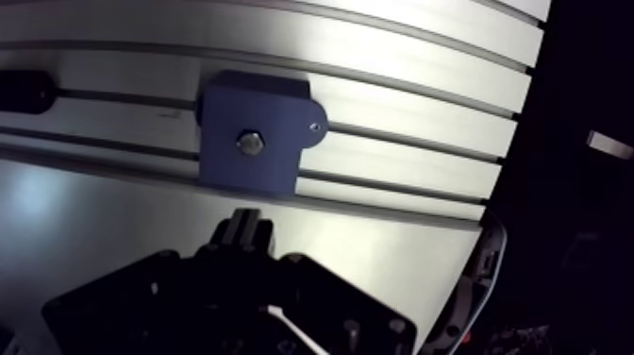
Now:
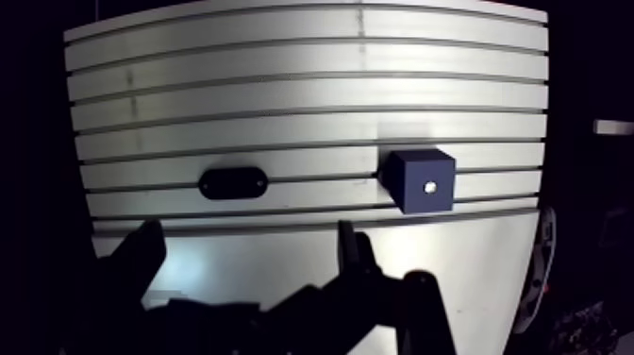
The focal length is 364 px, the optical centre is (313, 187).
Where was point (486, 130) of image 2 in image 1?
[410, 71]
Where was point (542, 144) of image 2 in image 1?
[512, 124]
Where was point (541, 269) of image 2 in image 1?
[464, 313]
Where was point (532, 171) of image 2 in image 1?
[485, 162]
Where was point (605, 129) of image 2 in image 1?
[600, 145]
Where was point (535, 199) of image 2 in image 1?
[479, 209]
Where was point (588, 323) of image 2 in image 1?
[527, 344]
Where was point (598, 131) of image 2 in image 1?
[592, 144]
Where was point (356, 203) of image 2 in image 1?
[159, 146]
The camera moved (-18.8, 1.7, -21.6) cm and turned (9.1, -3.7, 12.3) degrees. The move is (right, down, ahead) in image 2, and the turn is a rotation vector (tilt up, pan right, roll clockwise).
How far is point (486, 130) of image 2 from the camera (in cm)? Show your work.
Match in image 1: (410, 71)
Lens distortion: too large to triangulate
Depth ≈ 52.3 cm
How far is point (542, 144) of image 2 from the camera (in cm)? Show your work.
Match in image 1: (512, 124)
Lens distortion: too large to triangulate
Depth ≈ 53.4 cm
